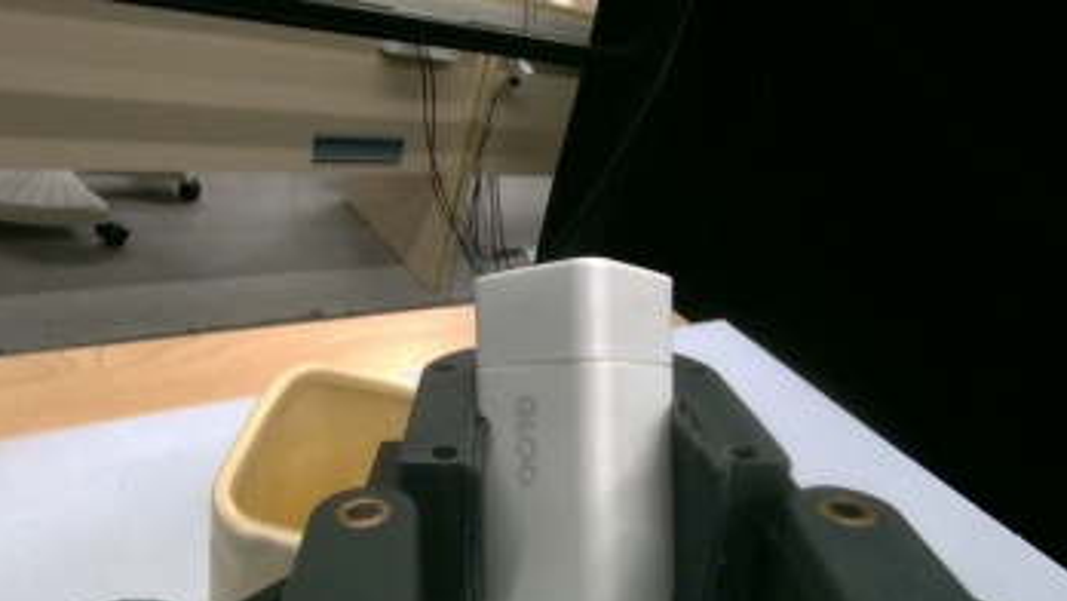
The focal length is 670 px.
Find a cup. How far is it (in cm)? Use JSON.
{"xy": [305, 461], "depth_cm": 24.4}
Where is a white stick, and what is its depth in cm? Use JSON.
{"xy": [577, 461], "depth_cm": 8.3}
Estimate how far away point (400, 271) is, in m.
1.852
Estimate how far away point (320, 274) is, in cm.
174.0
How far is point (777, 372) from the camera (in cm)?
55.3
